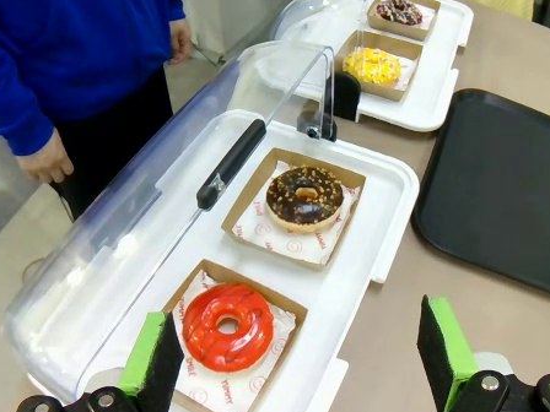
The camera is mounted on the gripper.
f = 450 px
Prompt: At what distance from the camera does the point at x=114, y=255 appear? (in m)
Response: 0.314

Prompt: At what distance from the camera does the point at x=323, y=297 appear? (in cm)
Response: 47.8

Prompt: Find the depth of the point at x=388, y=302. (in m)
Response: 0.478

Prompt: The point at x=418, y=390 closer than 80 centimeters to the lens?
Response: Yes.

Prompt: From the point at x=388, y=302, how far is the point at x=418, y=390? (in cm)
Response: 10.6

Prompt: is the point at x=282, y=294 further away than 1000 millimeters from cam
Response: No.

